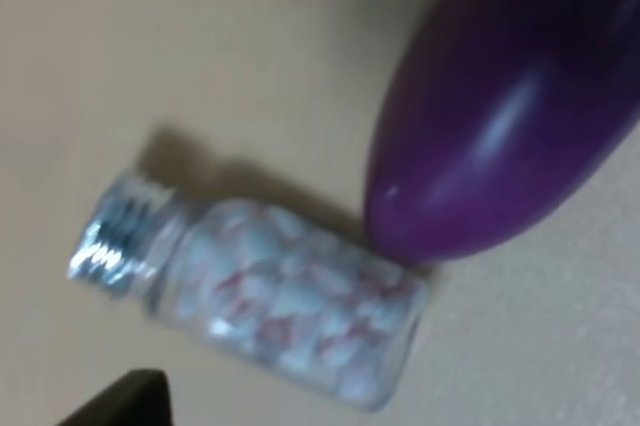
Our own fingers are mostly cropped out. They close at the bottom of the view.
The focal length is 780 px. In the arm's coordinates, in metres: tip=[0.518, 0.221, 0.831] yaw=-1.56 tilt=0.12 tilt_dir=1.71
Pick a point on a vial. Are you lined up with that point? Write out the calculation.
Vial: pixel (272, 300)
Spot straight below the gripper: (446, 249)
Gap right in the picture ≈ -0.042 m
Gap up in the picture ≈ -0.015 m
Picture right, in the arm's axes = (cos(yaw), sin(yaw)) = (cos(-1.56), sin(-1.56)) = (0.011, -1.000)
Picture up, in the arm's axes = (-sin(yaw), cos(yaw)) = (1.000, 0.011)
Move = gap right × picture right + gap up × picture up = -0.042 × (0.011, -1.000) + (-0.015) × (1.000, 0.011) = (-0.015, 0.042) m
Goal = tip + move = (0.518, 0.221) + (-0.015, 0.042) = (0.503, 0.263) m
Distance to move = √((-0.015)² + 0.042²) = 0.045 m
Lined up (within 0.02 m)? 0.045 ≥ 0.02, so no
